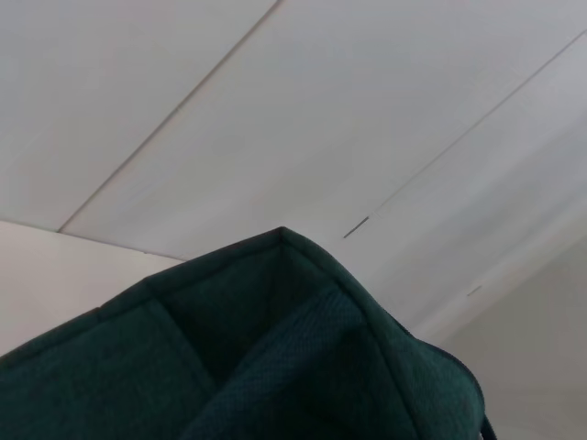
<question>From this vantage point, how far off is the point at (560,189)? Give it in inches. Leave out the unit.</question>
<answer>41.4</answer>
<question>Find the depth of the point at (512,153). Give it in inches. Leave out the unit.</question>
<answer>31.3</answer>
<question>Please verify whether the lens is less than 120 inches from the point at (492,390).</question>
<answer>yes</answer>
<question>Which is further off, the point at (177,194) or the point at (105,159)?</question>
<answer>point at (177,194)</answer>
<question>Check whether the distance from the camera to the point at (477,134) is below 59 inches.</question>
<answer>yes</answer>
